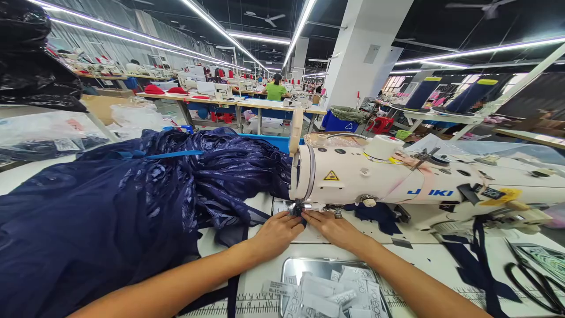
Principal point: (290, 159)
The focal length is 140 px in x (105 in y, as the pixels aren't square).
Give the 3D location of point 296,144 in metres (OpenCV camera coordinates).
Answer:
(0.010, -0.032, 0.226)

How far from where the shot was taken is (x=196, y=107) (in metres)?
1.80

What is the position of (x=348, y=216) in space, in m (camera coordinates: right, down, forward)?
(0.151, 0.194, 0.359)

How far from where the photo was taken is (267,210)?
35.5 centimetres

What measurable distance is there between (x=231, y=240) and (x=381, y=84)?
10.334 feet

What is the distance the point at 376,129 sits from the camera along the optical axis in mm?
3865

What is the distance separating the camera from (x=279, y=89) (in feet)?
8.39

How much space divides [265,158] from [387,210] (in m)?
0.36

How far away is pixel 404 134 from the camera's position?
12.601 ft

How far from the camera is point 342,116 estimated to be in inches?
88.65

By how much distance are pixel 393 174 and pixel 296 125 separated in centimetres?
16.8

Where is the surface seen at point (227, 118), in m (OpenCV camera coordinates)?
(-1.372, -1.182, 3.101)

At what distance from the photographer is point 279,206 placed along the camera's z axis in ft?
1.21

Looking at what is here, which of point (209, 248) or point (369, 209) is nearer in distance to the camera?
point (209, 248)

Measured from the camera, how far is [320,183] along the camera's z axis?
0.19 metres

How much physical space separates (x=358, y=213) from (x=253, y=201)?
0.908 ft

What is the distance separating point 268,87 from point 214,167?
2.88 meters

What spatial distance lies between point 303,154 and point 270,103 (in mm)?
1888

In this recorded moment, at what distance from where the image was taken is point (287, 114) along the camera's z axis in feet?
6.74
